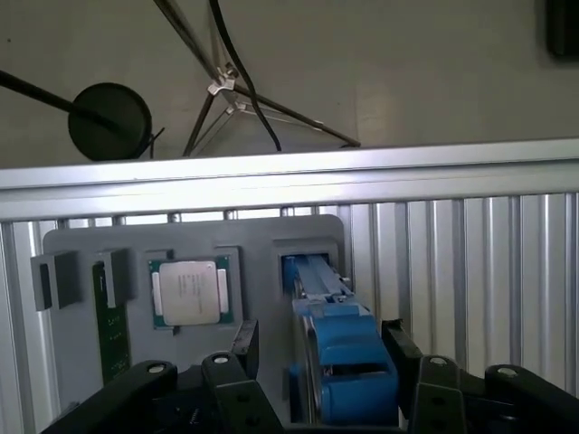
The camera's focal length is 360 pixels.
Relative to the camera, the square silver processor chip at <190, 287> sits at a depth of twenty-three centimetres.
The breadth of the square silver processor chip at <190, 287> is about four centimetres.
